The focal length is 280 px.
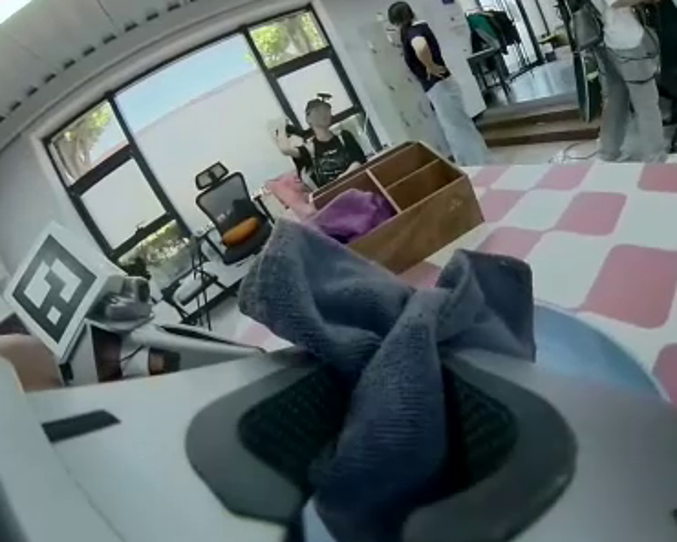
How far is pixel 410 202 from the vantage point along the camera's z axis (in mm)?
357

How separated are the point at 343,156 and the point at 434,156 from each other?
151.1 centimetres

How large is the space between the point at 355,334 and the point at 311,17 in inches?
158.23

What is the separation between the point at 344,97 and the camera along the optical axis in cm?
300.9

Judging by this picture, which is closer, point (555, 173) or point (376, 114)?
point (555, 173)

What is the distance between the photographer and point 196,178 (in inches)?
96.17

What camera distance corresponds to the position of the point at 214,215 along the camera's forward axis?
2511mm

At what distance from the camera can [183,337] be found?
0.207 meters

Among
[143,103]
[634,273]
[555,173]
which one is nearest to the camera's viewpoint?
[634,273]

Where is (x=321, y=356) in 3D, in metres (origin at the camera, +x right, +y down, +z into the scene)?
(-0.006, 0.029, 0.096)

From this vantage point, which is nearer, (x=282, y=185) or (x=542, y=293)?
(x=542, y=293)

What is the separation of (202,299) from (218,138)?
1702mm

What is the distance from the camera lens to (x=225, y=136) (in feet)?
9.029

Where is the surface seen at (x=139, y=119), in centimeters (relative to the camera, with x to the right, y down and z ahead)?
(-222.6, -148.1, 246.0)

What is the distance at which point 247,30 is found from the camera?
96.29 inches

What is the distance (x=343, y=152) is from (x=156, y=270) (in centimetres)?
256.8

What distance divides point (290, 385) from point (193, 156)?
3.311 metres

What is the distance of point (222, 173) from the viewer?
248.3 cm

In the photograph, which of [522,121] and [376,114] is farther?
[376,114]

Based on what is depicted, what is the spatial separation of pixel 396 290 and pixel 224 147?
3.247 meters

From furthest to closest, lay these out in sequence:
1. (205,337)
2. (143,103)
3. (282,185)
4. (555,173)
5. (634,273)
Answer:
(143,103) > (282,185) > (555,173) > (205,337) > (634,273)

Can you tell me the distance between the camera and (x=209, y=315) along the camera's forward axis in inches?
112.56

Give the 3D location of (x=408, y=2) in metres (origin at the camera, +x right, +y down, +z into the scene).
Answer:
(0.825, -3.579, 2.552)
